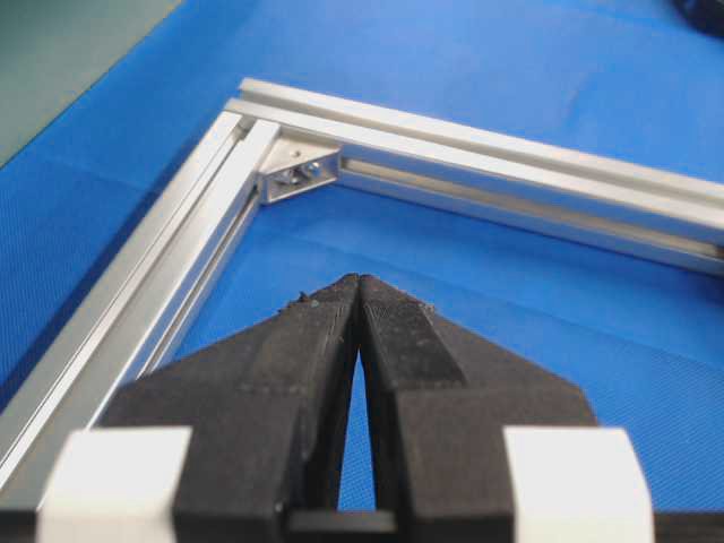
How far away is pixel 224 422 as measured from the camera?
0.072 m

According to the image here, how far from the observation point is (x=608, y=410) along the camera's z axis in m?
0.268

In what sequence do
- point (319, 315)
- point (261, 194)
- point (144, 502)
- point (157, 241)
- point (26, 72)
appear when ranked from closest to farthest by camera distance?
point (144, 502) < point (319, 315) < point (157, 241) < point (261, 194) < point (26, 72)

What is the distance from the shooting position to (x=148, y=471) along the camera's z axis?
6.6cm

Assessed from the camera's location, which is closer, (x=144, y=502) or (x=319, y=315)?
(x=144, y=502)

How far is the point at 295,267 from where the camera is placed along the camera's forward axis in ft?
1.013

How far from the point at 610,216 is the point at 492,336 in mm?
80

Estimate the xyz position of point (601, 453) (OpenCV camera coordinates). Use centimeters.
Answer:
(2.4, 1.8, 6.8)

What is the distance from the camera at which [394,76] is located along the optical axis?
0.412 m

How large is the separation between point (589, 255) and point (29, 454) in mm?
238

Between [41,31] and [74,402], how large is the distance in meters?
0.235

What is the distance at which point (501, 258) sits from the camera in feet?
1.043

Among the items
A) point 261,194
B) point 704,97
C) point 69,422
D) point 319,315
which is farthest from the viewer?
point 704,97

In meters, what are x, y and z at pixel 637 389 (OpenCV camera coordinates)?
(0.110, 0.047, 0.275)

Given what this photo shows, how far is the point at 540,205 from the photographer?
325 mm

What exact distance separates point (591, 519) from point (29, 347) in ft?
0.843

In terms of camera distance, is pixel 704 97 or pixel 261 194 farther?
pixel 704 97

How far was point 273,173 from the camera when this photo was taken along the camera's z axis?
0.322 m

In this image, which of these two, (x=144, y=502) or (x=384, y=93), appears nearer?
(x=144, y=502)

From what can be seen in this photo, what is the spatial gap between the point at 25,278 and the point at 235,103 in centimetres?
12.9

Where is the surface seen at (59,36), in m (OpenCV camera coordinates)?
(-0.158, -0.125, 0.390)

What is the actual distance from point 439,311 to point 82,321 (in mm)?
139

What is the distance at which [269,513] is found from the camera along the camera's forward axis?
0.062 m
